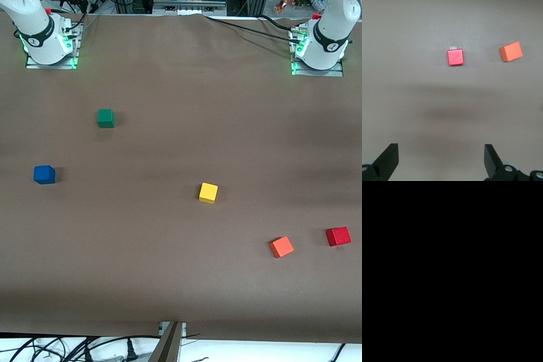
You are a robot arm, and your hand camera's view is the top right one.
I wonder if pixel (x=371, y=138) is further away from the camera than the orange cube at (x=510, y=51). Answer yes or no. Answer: yes
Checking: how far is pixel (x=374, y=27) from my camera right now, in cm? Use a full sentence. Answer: Pixel (x=374, y=27) sits 50.9 centimetres from the camera.
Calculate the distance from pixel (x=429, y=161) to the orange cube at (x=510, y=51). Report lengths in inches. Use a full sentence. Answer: The 3D distance between pixel (x=429, y=161) and the orange cube at (x=510, y=51) comes to 20.7 inches.
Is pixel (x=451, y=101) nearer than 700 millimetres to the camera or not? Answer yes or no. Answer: yes
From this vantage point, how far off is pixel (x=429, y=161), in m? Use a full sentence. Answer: The distance from the camera to pixel (x=429, y=161) is 0.609 metres.
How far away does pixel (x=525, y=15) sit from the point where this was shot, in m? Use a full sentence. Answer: Pixel (x=525, y=15) appears at a camera distance of 0.494 metres.
